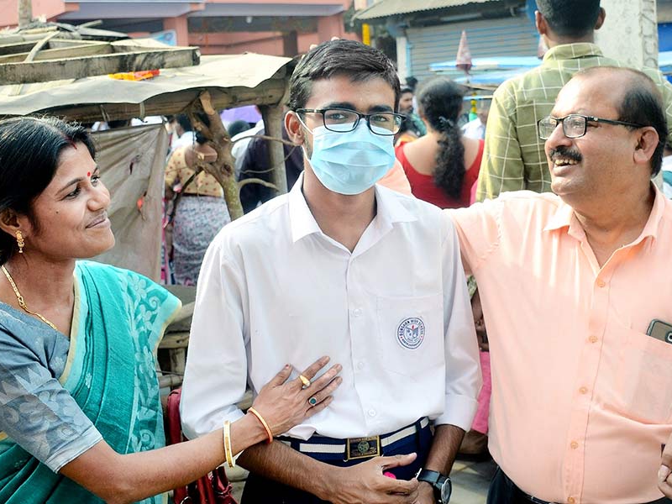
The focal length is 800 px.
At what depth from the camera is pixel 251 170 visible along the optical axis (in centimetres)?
582

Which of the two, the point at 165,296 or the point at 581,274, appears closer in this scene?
the point at 581,274

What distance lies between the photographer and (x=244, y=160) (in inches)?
241

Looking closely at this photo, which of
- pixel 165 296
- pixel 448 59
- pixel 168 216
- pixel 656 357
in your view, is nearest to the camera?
pixel 656 357

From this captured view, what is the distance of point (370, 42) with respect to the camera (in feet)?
66.1

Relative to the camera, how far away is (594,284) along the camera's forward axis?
6.41 feet

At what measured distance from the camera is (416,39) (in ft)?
63.5

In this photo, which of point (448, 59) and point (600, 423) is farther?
point (448, 59)

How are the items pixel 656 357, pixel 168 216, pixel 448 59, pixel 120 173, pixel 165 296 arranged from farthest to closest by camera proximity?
pixel 448 59 → pixel 168 216 → pixel 120 173 → pixel 165 296 → pixel 656 357

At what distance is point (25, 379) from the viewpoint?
5.86 ft

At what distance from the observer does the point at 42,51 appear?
5.01 metres

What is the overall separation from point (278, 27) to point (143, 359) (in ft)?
64.4

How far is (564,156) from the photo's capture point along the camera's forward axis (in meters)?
2.02

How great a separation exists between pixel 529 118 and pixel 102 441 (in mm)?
2019

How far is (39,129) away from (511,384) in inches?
52.5

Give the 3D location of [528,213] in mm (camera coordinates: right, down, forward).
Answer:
(516, -102, 2127)

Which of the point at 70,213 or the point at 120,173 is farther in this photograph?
the point at 120,173

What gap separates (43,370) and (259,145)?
4319 millimetres

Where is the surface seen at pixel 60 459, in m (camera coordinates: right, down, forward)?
(-0.62, 0.46, 1.79)

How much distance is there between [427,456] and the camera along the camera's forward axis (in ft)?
6.78

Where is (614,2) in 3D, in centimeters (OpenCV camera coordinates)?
(155, -139, 441)

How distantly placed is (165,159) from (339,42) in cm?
358

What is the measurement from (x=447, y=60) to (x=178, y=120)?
1081 cm
